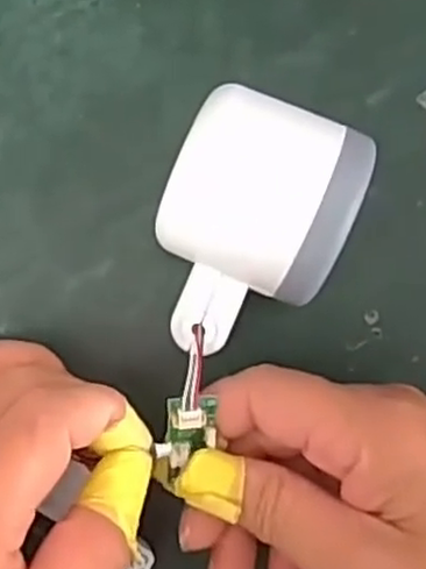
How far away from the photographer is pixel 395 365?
0.939 ft

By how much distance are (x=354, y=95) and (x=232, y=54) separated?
0.155ft

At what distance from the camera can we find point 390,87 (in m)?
0.28

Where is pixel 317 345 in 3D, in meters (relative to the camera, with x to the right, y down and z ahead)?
(0.036, 0.021, 0.286)

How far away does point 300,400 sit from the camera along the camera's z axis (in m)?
0.23

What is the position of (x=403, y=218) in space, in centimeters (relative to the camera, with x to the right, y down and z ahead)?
(6.8, -2.4, 28.6)

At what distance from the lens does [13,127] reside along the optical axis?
0.927ft

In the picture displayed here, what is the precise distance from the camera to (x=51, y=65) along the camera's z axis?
283 millimetres

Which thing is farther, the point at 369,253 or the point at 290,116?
the point at 369,253

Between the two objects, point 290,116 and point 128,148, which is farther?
point 128,148

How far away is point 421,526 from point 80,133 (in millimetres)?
170

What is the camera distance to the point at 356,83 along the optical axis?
28.5 centimetres

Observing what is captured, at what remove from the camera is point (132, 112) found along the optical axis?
0.924 ft

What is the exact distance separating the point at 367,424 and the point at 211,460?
4.8 cm

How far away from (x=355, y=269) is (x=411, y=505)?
92 mm

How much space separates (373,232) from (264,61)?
7.4 centimetres

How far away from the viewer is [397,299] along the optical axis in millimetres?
286

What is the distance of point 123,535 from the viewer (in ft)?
0.73

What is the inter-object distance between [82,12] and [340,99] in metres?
0.10

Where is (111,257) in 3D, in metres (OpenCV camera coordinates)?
(-0.037, -0.010, 0.281)
